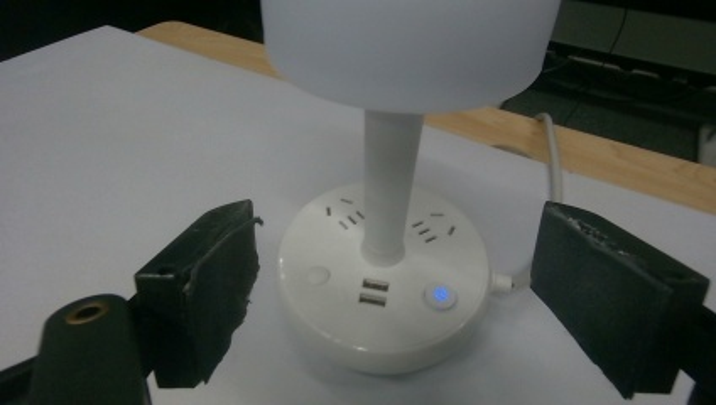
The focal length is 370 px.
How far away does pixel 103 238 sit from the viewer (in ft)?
0.800

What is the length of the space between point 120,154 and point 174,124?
0.054 m

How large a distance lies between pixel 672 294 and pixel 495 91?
60 mm

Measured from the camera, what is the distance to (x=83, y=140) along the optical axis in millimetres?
319

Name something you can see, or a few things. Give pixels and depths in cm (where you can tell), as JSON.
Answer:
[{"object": "white cord", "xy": [554, 159]}, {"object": "blue-lit button", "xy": [438, 296], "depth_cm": 18.1}]

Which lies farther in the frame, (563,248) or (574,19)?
(574,19)

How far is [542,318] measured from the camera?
208 mm

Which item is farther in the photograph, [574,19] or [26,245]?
[574,19]

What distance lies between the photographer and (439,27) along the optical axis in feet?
0.277

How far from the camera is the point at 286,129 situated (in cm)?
33.3

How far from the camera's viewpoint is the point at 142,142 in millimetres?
317

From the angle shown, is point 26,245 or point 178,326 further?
point 26,245

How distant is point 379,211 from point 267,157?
164 millimetres

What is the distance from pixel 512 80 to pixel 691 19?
190.2 cm

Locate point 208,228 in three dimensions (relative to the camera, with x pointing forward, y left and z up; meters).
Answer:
(0.079, 0.032, -0.006)

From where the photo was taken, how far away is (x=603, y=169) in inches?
13.12

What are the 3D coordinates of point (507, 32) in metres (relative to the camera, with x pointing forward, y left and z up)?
(0.090, -0.037, 0.042)

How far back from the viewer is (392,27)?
85mm
